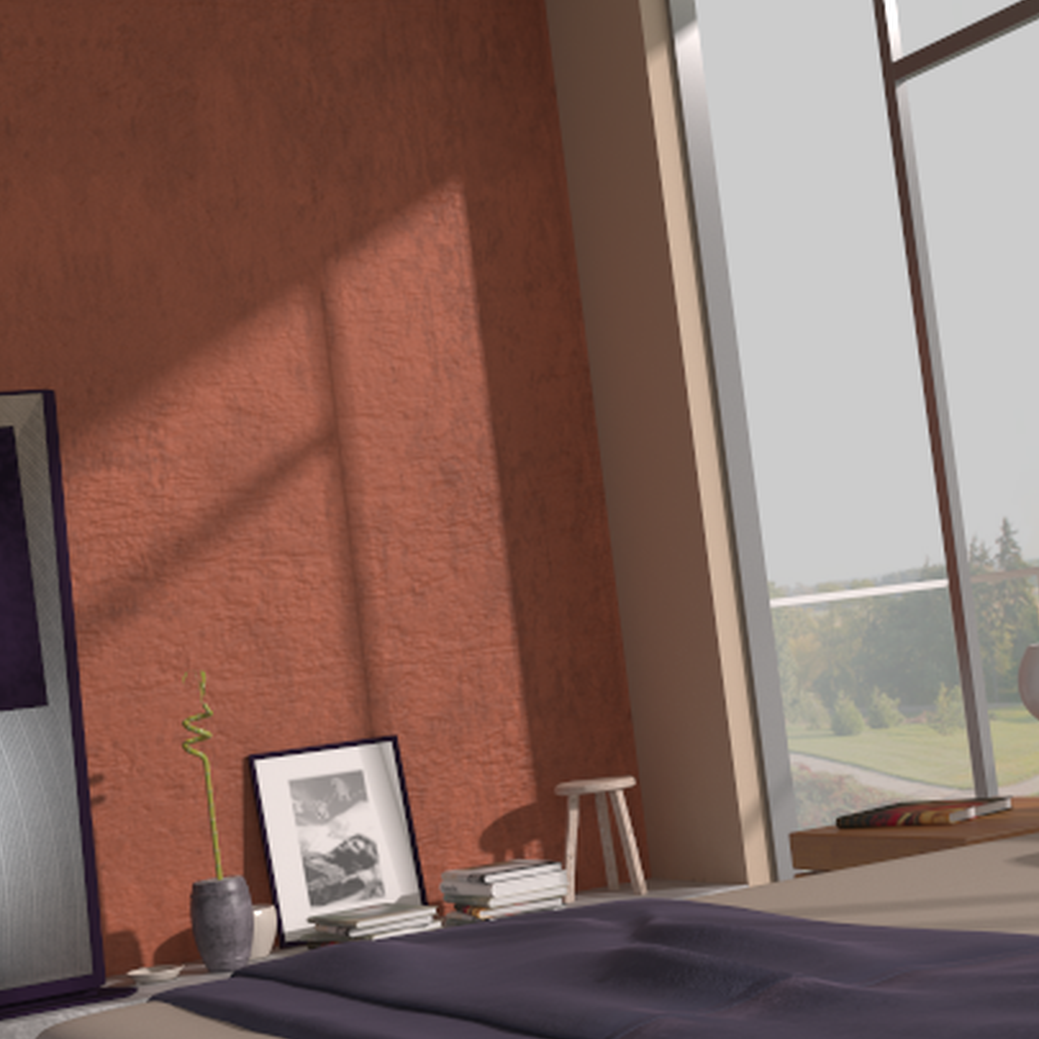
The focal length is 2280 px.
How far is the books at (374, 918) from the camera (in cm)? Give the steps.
Endpoints: (313, 929), (436, 910)
True size ≈ 34.4 cm
Size in pixels = √((436 − 313)² + (929 − 910)²) = 124 px
Depth = focal length × true size / size in pixels = 2280 × 34.4 / 124 = 632.5 cm
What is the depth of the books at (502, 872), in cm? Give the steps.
Endpoints: (441, 877), (563, 869)
True size ≈ 34.5 cm
Size in pixels = √((563 − 441)² + (877 − 869)²) = 122 px
Depth = focal length × true size / size in pixels = 2280 × 34.5 / 122 = 644.8 cm
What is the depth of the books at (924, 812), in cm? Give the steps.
Endpoints: (836, 819), (1011, 807)
True size ≈ 37.0 cm
Size in pixels = √((1011 − 836)² + (819 − 807)²) = 175 px
Depth = focal length × true size / size in pixels = 2280 × 37.0 / 175 = 482.1 cm
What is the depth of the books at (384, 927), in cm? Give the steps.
Endpoints: (312, 935), (437, 918)
True size ≈ 34.8 cm
Size in pixels = √((437 − 312)² + (935 − 918)²) = 126 px
Depth = focal length × true size / size in pixels = 2280 × 34.8 / 126 = 629.7 cm
